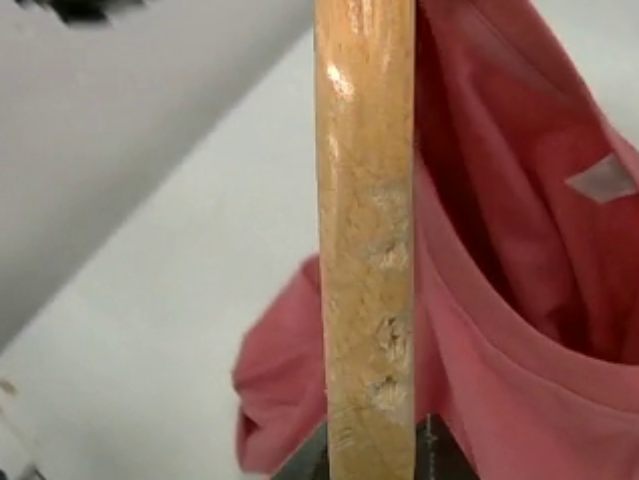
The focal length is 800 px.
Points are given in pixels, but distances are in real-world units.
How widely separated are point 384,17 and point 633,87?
1.850 ft

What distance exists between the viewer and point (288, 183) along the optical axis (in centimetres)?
72.1

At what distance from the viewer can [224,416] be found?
58.2 cm

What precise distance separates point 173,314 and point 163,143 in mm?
249

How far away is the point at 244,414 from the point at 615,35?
428 millimetres

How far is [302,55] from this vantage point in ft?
2.776

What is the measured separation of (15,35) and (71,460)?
14.57 inches

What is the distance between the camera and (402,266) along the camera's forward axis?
102 millimetres

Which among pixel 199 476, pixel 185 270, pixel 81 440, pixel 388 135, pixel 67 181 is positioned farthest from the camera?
pixel 67 181

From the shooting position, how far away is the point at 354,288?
0.101 m

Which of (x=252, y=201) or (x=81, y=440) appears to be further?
(x=252, y=201)

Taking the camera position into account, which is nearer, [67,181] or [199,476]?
[199,476]

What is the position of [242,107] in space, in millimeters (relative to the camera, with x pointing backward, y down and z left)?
(-835, -131, 75)

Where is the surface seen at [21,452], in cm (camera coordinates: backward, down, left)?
(-65.3, 17.3, 24.0)

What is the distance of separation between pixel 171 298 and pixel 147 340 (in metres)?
0.042

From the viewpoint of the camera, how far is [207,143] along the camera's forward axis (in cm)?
81.9

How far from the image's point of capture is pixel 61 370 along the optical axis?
0.700m

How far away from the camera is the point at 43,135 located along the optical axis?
0.787 metres

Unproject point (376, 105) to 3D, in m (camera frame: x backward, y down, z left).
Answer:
(-0.099, -0.016, -0.007)

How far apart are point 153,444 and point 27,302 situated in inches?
12.30

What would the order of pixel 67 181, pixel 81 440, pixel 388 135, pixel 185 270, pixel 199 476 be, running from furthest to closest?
pixel 67 181, pixel 185 270, pixel 81 440, pixel 199 476, pixel 388 135

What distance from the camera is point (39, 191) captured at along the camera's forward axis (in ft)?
2.640

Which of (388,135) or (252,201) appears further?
(252,201)
